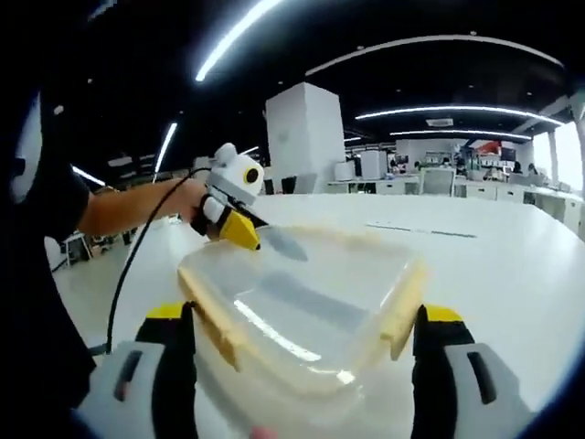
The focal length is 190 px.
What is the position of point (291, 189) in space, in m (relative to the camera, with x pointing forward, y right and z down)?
(3.066, -0.198, -0.533)

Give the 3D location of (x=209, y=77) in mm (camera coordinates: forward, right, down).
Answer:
(2136, -1491, -2318)

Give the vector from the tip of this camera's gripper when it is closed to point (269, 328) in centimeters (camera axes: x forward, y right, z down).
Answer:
(4.5, -4.6, 5.2)

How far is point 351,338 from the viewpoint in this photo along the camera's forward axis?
149 millimetres

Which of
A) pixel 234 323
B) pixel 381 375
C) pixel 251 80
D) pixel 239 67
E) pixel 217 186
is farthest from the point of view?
pixel 251 80

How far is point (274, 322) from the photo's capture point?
7.21 inches

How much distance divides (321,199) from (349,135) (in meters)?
4.82

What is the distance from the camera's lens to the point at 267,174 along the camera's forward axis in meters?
3.84

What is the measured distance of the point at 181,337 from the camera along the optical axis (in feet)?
0.22

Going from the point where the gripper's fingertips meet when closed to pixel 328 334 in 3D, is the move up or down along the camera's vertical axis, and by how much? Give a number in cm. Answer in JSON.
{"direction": "down", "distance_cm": 5.0}

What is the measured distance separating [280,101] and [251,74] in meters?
0.88

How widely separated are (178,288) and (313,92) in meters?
3.65

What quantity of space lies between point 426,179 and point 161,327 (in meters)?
2.24

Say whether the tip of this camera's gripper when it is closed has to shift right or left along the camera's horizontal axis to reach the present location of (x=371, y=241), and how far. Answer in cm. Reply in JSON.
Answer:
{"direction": "right", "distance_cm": 5.2}

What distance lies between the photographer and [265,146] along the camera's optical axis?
3.90 metres

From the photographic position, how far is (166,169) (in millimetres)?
4753

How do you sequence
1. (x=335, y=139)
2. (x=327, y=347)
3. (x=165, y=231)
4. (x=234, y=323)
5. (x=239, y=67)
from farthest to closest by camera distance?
(x=335, y=139)
(x=239, y=67)
(x=165, y=231)
(x=327, y=347)
(x=234, y=323)

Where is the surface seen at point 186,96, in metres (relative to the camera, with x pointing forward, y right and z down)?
(2.428, -2.117, -2.280)

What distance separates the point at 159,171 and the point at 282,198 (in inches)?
224.19

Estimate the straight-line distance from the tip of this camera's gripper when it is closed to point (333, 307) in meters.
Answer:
0.08

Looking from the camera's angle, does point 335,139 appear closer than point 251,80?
No

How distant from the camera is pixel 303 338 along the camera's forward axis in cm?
15.7

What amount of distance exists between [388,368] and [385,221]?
17.46 inches

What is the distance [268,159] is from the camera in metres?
3.88

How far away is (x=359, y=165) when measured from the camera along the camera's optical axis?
9.089ft

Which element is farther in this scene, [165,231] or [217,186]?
[165,231]

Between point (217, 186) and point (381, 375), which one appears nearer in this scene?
point (381, 375)
